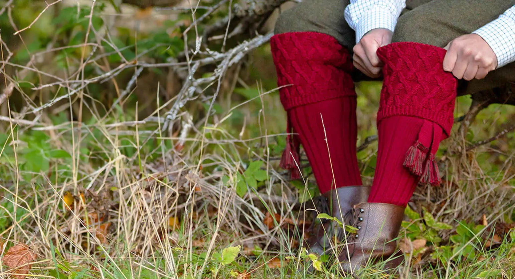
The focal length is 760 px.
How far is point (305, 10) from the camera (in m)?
1.667
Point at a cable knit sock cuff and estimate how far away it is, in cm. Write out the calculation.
Pixel: (417, 84)
Edge pixels: (388, 44), (450, 131)
Size in pixels = sqrt((450 - 388)**2 + (131 - 44)**2) = 107 px
True size ~ 20.4 cm
Depth = focal length * true size / size in pixels = 760 * 20.4 / 107 = 144.9 cm
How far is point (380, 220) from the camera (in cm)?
152.3
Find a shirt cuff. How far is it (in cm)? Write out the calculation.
Pixel: (375, 21)
Edge pixels: (356, 29), (397, 15)
Size in pixels = sqrt((397 - 356)**2 + (29 - 15)**2) = 43 px
True size ~ 9.2 cm
Depth = focal length * true size / size in pixels = 760 * 9.2 / 43 = 162.6 cm
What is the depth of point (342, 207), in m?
1.611
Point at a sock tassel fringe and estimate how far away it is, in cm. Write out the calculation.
Pixel: (291, 153)
Edge pixels: (288, 113), (292, 179)
Size in pixels = sqrt((292 - 288)**2 + (179 - 113)**2) = 66 px
True size ~ 14.8 cm
Depth = focal length * true size / size in pixels = 760 * 14.8 / 66 = 170.4 cm
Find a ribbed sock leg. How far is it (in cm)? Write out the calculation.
Pixel: (335, 140)
Edge pixels: (320, 102), (340, 185)
Size in pixels = sqrt((340 - 320)**2 + (185 - 102)**2) = 85 px
True size ~ 18.6 cm
Depth = focal length * true size / size in pixels = 760 * 18.6 / 85 = 166.3 cm
